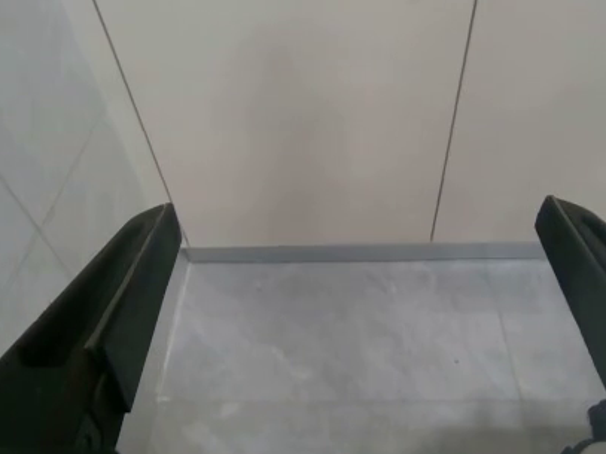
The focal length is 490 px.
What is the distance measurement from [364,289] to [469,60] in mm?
433

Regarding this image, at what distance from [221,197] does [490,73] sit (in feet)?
1.260

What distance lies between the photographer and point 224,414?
2.328ft

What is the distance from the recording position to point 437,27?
1.656 feet

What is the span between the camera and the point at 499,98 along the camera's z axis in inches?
22.29

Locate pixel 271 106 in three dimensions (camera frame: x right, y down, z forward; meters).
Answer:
(-0.037, -0.143, 0.581)

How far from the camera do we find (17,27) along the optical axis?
45.7cm

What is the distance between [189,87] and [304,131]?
5.66 inches

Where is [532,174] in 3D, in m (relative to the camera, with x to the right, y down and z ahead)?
(0.313, -0.071, 0.652)

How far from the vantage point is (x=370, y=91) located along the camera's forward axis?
1.849 ft

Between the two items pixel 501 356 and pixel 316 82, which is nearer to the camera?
pixel 316 82

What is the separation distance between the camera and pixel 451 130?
1.974 feet

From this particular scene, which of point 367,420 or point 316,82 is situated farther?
point 367,420

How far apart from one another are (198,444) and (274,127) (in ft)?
1.482

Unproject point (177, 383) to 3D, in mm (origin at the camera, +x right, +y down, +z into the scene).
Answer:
(-191, 238, 744)

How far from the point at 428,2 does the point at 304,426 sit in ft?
1.858

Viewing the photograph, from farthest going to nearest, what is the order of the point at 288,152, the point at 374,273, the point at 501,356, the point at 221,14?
the point at 374,273 → the point at 501,356 → the point at 288,152 → the point at 221,14

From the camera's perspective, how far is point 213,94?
572 millimetres

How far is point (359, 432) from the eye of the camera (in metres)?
0.684

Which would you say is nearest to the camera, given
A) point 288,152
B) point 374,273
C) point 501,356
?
point 288,152

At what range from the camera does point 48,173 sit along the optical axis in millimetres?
497

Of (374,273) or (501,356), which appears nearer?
(501,356)

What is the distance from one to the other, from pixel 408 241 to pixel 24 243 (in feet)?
1.704
